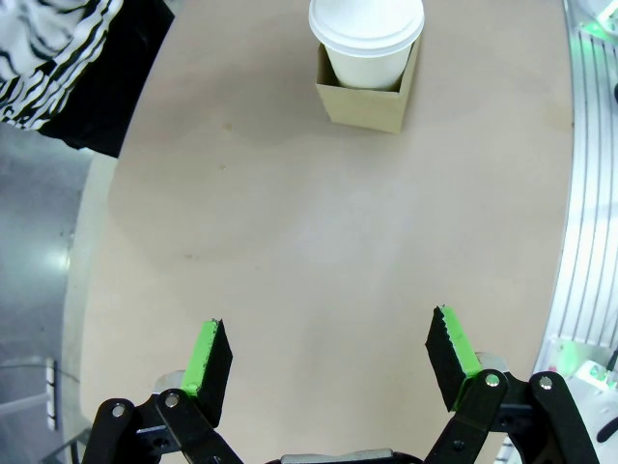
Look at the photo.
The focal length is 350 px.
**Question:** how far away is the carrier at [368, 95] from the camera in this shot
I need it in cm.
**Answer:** 30.1 cm

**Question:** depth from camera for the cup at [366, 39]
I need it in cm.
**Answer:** 20.4 cm

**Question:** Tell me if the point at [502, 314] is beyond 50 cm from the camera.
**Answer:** no

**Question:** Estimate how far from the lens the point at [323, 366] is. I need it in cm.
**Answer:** 37.9 cm

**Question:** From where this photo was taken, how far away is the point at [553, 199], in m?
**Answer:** 0.336 m

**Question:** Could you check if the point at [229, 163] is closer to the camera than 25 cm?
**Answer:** no

